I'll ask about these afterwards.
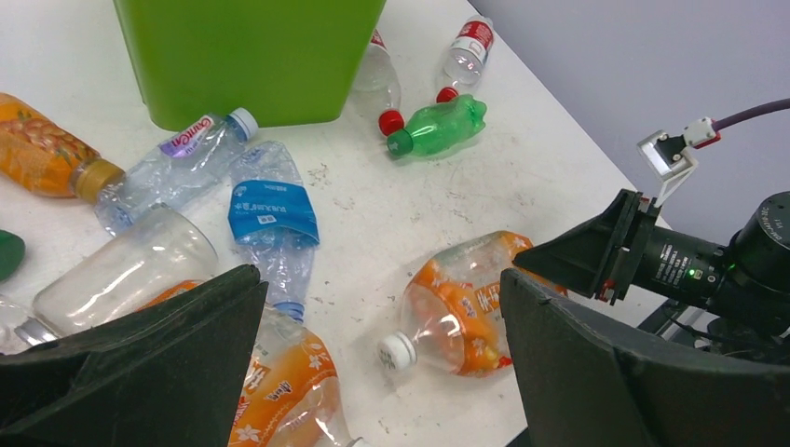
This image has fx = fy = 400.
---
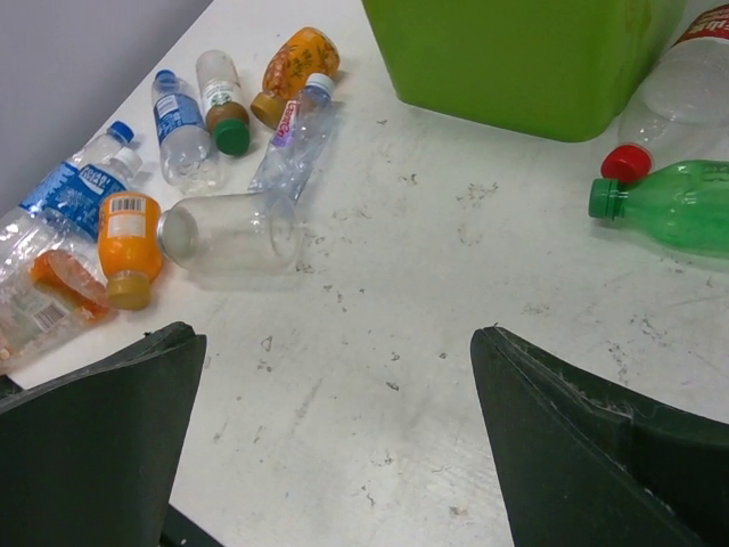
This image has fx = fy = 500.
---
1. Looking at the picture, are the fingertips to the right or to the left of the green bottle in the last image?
left
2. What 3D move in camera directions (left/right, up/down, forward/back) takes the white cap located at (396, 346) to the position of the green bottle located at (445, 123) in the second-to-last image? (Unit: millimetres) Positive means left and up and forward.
[-66, 242, 174]
